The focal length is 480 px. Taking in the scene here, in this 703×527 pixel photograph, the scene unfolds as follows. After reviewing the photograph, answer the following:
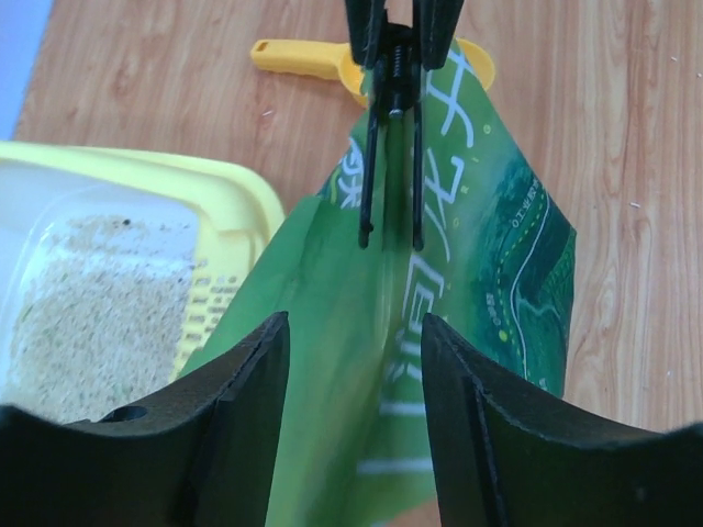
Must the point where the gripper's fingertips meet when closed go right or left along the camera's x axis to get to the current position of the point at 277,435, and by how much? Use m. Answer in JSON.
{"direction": "left", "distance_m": 0.021}

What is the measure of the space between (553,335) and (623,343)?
101mm

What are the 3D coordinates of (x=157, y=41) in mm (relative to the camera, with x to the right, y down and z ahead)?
(-208, -239, 510)

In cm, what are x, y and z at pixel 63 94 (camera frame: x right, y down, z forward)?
(-33.0, -19.3, 54.6)

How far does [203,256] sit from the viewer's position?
0.31 metres

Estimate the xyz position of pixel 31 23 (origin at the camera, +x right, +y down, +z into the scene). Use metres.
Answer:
(-0.399, -0.299, 0.593)

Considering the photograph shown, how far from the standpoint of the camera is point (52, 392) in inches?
17.34

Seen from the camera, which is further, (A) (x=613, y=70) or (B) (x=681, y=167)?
(A) (x=613, y=70)

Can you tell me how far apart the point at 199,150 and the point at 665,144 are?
38.3 cm

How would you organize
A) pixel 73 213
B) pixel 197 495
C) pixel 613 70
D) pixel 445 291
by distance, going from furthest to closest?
pixel 73 213
pixel 613 70
pixel 445 291
pixel 197 495

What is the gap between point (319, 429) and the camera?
0.460ft

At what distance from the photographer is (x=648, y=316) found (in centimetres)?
29.2

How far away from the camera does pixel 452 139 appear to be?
0.19 meters

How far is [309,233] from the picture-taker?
0.16 m

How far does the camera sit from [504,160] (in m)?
0.20

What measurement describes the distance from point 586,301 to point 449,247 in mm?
170

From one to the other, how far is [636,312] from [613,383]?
4.7 centimetres

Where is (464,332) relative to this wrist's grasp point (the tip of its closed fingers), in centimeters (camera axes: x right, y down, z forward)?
(4.4, 0.9, 4.1)

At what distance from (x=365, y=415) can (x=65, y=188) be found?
0.45m

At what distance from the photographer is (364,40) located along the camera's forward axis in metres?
0.12

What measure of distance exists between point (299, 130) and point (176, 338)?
0.687ft

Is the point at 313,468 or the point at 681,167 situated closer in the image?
the point at 313,468

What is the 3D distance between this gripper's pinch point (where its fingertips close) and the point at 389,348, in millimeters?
14

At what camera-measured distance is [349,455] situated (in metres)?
0.14

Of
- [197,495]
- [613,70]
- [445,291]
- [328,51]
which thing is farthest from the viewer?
[328,51]

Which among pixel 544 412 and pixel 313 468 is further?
pixel 313 468

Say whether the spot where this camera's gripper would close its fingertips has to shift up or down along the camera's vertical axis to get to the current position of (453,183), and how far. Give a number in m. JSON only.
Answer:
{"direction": "up", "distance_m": 0.050}
